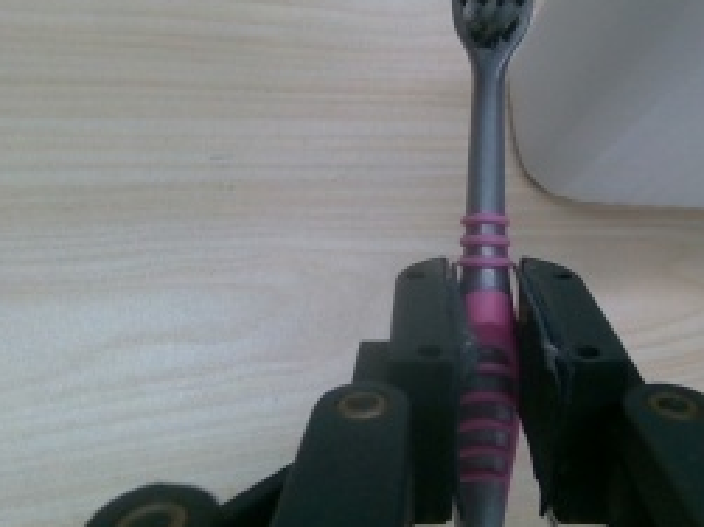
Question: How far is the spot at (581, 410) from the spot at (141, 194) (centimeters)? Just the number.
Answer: 16.2

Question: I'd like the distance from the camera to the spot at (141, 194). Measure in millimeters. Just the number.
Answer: 200

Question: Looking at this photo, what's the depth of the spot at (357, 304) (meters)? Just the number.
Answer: 0.199

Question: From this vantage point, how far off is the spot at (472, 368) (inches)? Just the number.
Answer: 3.7

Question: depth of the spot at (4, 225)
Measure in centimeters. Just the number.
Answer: 19.2

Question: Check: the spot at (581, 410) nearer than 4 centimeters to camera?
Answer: no

